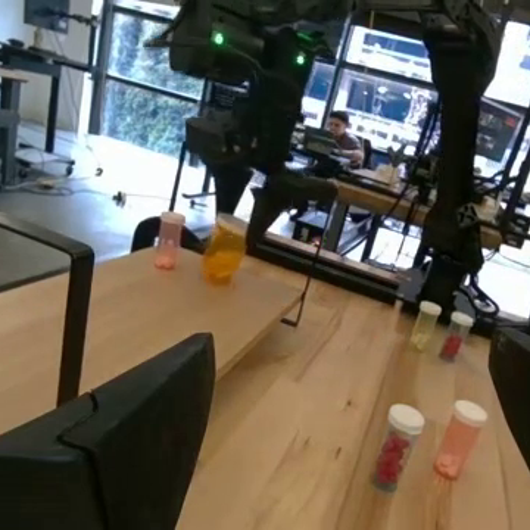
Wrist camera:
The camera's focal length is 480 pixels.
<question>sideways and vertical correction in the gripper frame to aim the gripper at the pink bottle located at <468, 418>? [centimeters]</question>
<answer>right 11.8; down 18.7</answer>
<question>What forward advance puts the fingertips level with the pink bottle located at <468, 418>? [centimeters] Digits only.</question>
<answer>22.2</answer>
